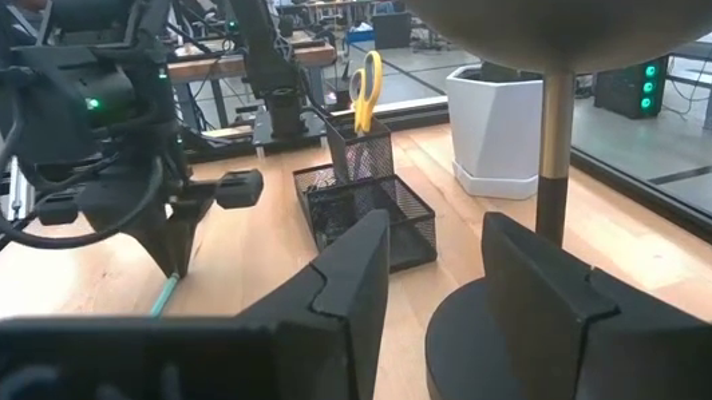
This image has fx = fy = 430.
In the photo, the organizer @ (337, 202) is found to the left of the gripper.
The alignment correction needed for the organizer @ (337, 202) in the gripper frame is 7.5 centimeters to the left and 14.1 centimeters down.
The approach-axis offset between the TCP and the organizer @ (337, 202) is 32.0 centimeters.
